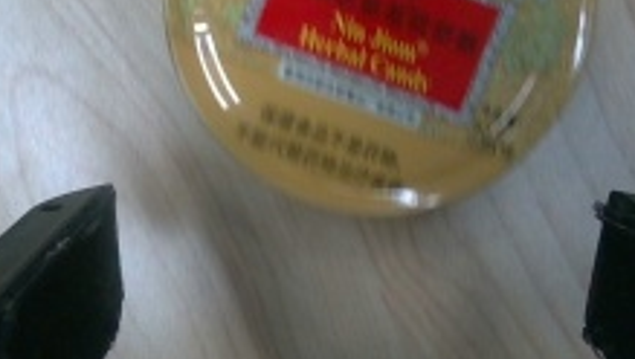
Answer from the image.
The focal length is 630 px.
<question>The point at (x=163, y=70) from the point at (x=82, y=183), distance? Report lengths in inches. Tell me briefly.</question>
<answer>I'd say 1.1 inches.</answer>
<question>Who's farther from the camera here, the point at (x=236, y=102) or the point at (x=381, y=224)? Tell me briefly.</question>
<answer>The point at (x=381, y=224).</answer>
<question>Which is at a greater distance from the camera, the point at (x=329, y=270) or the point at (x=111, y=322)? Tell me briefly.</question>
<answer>The point at (x=329, y=270) is the farther one.</answer>
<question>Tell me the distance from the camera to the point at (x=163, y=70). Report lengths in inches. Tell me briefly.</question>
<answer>The depth is 4.9 inches.</answer>
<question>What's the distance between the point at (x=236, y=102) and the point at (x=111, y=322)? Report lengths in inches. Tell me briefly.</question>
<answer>1.5 inches</answer>
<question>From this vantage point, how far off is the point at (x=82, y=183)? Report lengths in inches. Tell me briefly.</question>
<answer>The point at (x=82, y=183) sits about 4.9 inches away.</answer>
